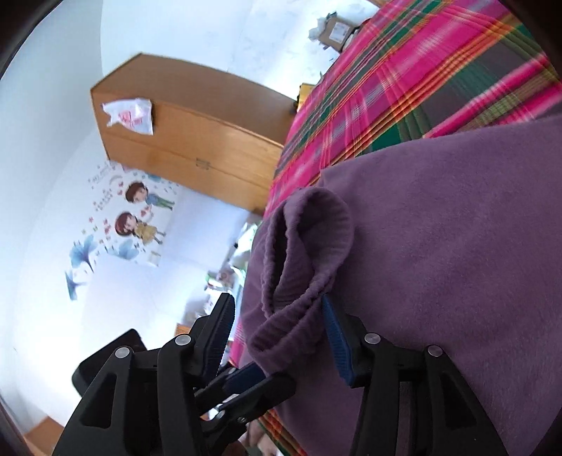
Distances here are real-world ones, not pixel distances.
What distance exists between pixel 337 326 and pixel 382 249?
5.5 cm

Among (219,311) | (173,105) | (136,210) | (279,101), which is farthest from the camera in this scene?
(136,210)

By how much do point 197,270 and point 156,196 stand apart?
2.327ft

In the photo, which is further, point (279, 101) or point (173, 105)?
point (279, 101)

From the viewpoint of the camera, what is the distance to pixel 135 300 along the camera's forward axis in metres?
1.307

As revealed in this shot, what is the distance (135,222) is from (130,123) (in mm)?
806

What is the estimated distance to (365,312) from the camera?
0.111 meters

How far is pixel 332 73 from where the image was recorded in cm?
38.9

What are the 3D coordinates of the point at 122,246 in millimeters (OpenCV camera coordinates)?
(-1227, 38, 1361)

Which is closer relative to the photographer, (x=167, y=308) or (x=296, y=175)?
(x=296, y=175)

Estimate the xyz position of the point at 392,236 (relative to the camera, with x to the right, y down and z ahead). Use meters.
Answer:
(0.063, -0.003, 0.111)

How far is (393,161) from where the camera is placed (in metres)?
0.119

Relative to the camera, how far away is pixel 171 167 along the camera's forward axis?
1.437m

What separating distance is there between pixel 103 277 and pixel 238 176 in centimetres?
130.3

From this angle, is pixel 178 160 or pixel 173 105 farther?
pixel 178 160

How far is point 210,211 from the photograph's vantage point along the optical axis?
1.732 meters

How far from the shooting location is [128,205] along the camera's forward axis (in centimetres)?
145.1

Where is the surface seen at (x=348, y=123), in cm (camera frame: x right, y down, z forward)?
(8.5, -14.7, 23.4)

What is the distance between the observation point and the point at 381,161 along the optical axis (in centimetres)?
13.0

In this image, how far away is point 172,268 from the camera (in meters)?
1.492

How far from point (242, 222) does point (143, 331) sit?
1.210 m

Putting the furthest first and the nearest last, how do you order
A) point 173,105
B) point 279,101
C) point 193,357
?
point 279,101, point 173,105, point 193,357

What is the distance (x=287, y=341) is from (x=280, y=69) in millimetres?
1579
